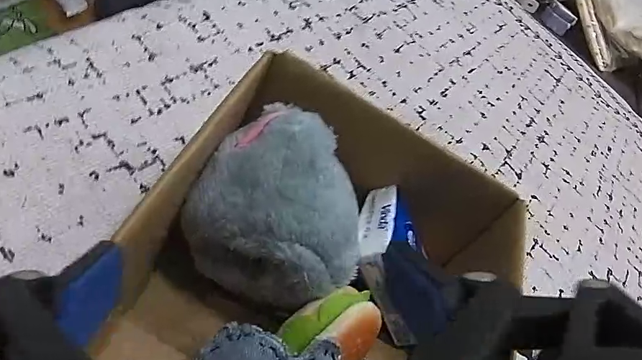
**Question:** If the frame stays fixed, which way must the picture move to put the box at (470, 221) in the centre, left or right?
**Answer:** Left

**Question:** With pixel columns counted from the left edge, is the box at (470, 221)'s column minus the centre column negative or positive?
**Answer:** Positive

